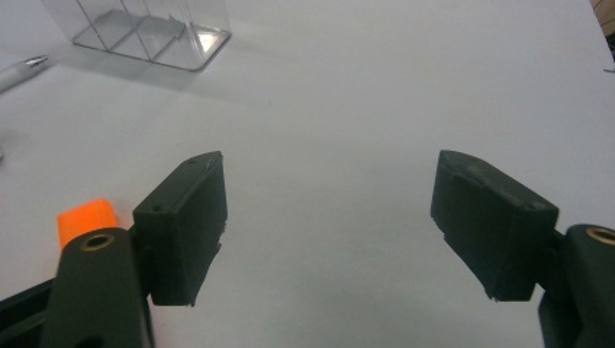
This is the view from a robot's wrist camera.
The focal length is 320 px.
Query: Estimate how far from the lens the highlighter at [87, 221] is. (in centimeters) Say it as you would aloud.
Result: Fifteen centimetres
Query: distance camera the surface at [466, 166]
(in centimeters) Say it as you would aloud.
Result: Nine centimetres
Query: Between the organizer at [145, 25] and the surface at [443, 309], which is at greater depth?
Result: The organizer at [145, 25]
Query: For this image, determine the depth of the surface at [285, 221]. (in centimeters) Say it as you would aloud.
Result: Seventeen centimetres
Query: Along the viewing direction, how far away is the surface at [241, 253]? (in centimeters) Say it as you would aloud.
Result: Sixteen centimetres
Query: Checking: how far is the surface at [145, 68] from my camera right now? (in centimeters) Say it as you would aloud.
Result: Twenty-four centimetres
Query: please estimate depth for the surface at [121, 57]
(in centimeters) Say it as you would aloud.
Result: Twenty-five centimetres
